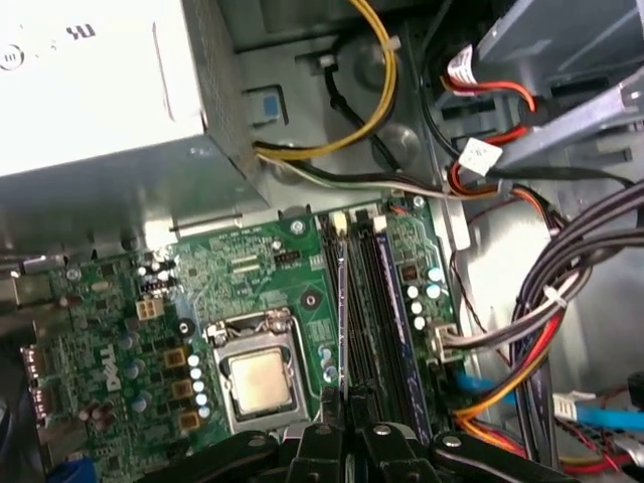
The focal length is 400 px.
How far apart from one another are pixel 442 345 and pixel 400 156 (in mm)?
116

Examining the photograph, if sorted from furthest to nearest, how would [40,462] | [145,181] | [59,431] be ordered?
[59,431], [40,462], [145,181]

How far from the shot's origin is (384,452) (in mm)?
95

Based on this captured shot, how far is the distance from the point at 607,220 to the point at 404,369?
0.405ft

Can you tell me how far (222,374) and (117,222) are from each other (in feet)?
0.332

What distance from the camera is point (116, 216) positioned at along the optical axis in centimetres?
16.9

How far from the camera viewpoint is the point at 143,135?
0.301 ft

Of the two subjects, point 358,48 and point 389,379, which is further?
point 358,48

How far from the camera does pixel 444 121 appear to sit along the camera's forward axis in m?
0.244

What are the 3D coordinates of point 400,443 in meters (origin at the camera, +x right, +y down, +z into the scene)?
(0.020, 0.049, 0.099)

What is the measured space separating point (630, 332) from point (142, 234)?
314 millimetres

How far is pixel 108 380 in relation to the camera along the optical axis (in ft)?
0.751

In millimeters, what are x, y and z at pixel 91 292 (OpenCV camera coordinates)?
(-133, 26, 230)

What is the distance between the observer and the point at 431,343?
215 millimetres

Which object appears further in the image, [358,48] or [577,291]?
[358,48]

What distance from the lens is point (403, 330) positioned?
0.215 meters

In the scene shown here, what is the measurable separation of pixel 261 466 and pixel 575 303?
242 mm

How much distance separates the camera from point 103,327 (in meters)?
0.230

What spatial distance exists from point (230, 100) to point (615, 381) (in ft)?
0.935

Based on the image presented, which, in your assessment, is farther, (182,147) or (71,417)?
(71,417)

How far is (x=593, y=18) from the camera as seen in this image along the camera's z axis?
0.538 ft

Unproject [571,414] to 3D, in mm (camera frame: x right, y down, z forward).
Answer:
(126, 84, 198)

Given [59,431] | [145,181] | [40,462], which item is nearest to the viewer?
[145,181]
